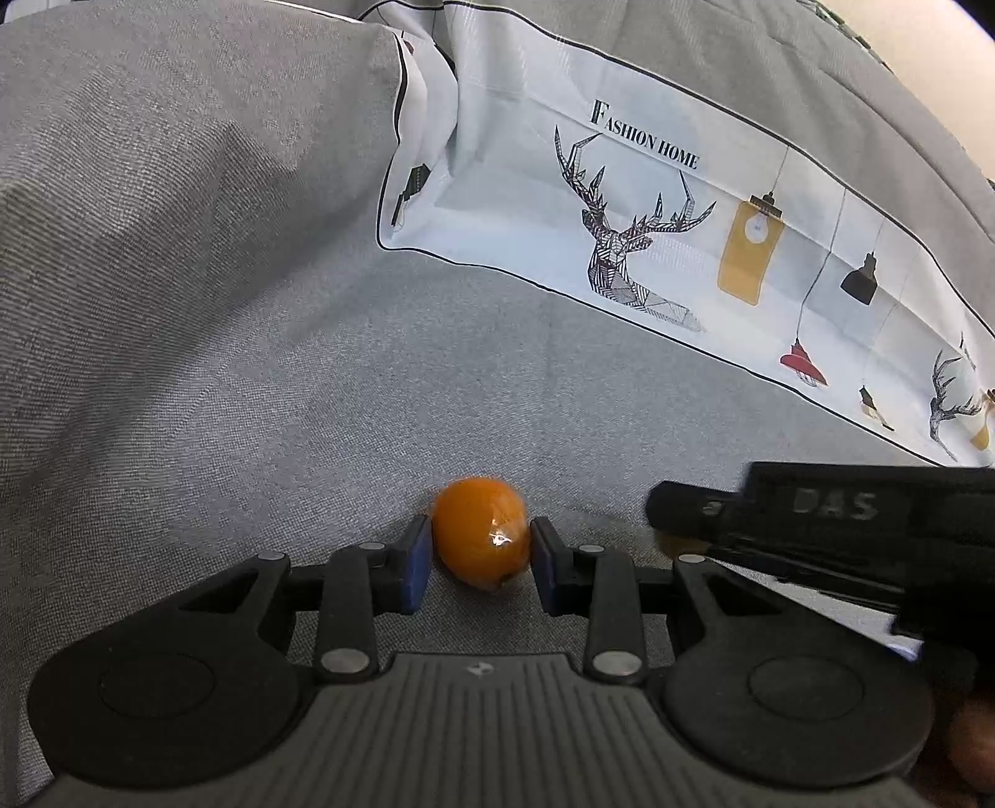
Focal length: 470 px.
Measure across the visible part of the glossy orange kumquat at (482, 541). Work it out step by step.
Real span: about 3.9 cm
Edge pixels: (473, 476), (489, 590)
Span in pixels = sqrt((489 - 473)^2 + (590 - 476)^2) = 115 px
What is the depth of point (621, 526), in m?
0.21
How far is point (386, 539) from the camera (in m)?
0.17
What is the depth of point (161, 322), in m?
0.12
